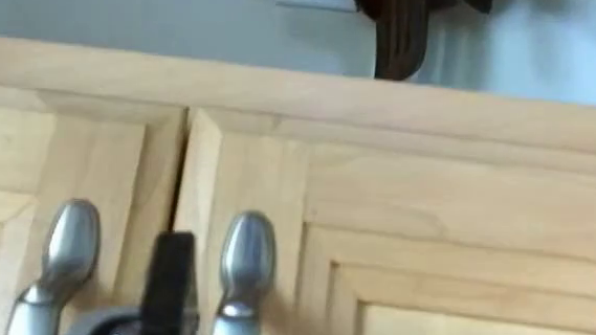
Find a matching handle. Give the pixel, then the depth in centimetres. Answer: x=74, y=241, 22 centimetres
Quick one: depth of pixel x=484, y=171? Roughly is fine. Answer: Depth: 24 centimetres.
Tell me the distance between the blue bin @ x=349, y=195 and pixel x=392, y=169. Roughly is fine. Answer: I can't find the blue bin in this picture.
